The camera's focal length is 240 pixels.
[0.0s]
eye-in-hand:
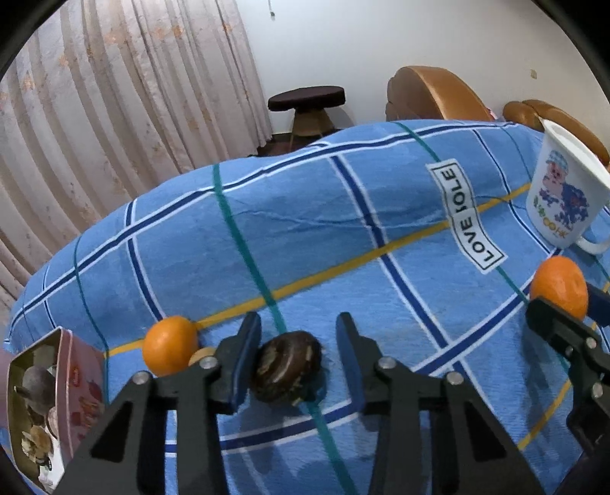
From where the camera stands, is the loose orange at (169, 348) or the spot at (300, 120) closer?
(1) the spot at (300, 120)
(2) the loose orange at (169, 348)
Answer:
2
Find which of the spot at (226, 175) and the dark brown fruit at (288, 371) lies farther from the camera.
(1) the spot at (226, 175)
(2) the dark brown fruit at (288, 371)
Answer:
1
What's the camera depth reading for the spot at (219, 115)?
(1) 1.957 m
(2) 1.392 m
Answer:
2
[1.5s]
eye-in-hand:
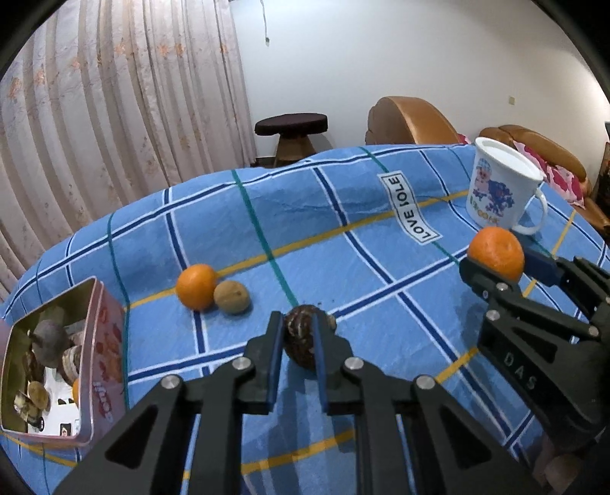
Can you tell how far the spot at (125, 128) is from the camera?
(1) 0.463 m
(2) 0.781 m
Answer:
2
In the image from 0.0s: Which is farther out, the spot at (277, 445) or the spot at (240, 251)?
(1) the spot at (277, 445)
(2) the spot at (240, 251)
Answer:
2
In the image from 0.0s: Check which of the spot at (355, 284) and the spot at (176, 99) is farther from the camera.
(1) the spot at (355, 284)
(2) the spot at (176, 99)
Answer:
2
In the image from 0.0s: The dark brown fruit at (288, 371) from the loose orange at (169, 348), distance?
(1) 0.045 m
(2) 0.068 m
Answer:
2
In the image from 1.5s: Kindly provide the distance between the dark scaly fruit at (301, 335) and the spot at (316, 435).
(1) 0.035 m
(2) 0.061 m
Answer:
2
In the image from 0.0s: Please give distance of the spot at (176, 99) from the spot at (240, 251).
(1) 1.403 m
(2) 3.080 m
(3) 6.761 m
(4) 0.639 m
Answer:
1
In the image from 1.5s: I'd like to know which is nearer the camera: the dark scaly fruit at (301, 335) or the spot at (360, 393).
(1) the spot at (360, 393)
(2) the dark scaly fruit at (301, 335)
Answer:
1
